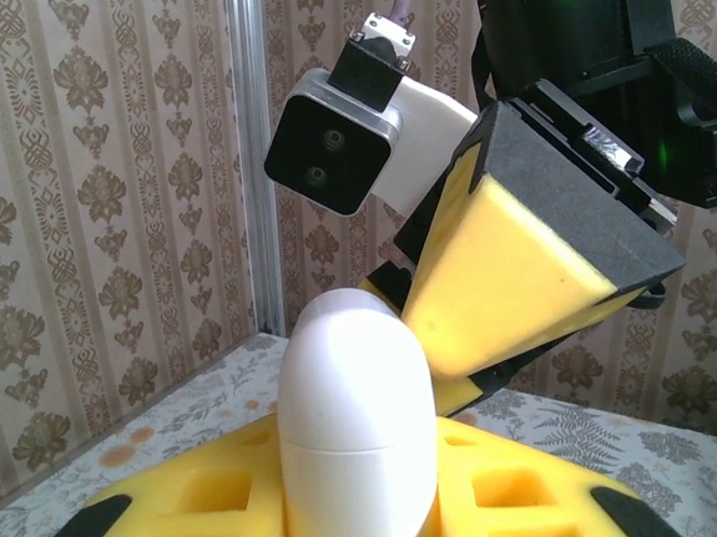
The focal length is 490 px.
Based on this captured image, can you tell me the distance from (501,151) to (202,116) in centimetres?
71.4

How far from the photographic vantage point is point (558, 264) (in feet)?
0.31

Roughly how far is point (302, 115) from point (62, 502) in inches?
21.38

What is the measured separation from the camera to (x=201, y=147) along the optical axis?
0.74m

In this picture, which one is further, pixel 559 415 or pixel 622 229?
pixel 559 415

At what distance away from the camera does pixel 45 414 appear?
0.57 meters

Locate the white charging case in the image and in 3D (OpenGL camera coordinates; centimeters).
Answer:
[353,422], at (-0.1, -1.8, -5.8)

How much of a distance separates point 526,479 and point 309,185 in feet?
0.45

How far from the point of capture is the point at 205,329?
2.637ft

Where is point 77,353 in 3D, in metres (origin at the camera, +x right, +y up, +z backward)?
(-0.353, -0.106, -0.602)

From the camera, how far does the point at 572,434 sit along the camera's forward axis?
602 mm

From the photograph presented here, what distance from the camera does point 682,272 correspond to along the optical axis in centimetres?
60.6

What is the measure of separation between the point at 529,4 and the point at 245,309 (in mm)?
776

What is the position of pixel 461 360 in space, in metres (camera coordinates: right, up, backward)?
(0.020, -0.018, -0.097)

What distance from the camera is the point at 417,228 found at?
178 mm

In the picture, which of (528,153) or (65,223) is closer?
(528,153)

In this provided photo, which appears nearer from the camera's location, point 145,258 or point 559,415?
point 559,415

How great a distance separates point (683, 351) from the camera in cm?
63.4
